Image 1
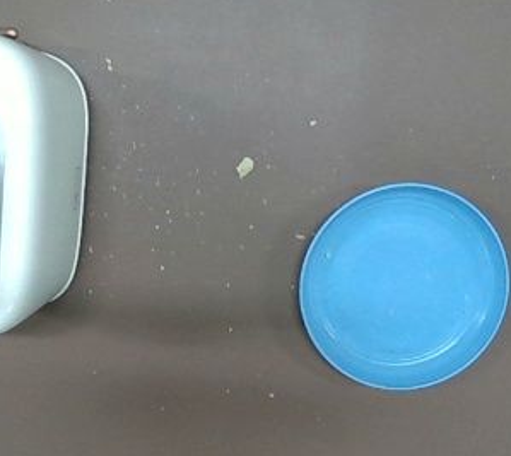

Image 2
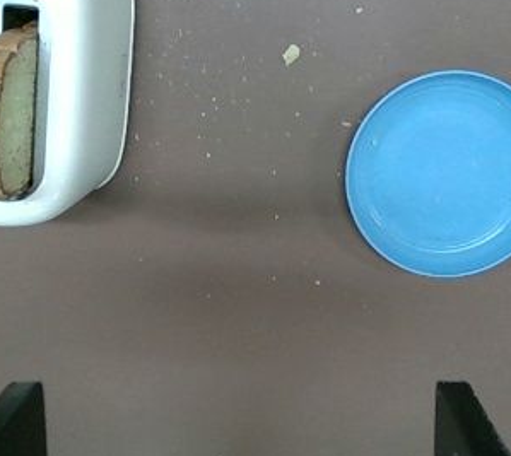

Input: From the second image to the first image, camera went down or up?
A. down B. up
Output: B
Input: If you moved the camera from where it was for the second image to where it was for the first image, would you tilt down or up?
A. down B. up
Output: B
